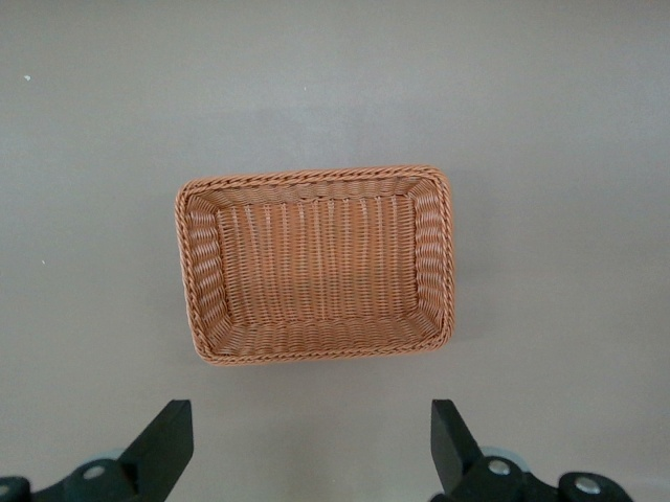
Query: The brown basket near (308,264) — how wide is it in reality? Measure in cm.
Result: Around 23.9 cm across.
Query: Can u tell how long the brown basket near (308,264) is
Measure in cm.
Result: Best guess, 33.5 cm.
